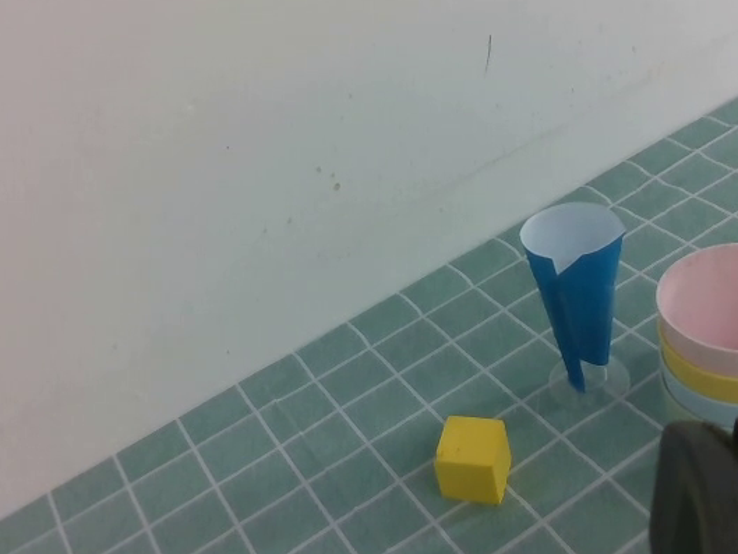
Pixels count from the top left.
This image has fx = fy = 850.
[request] If the yellow block seen at 472,463 were moved slightly leftward in the frame, would it get farther from the pink cup in the image?
A) no
B) yes
[reply] B) yes
[request] Where would the pink cup land, bottom or top, once the image is given a quarter-turn clockwise?
A) top
B) bottom
[reply] B) bottom
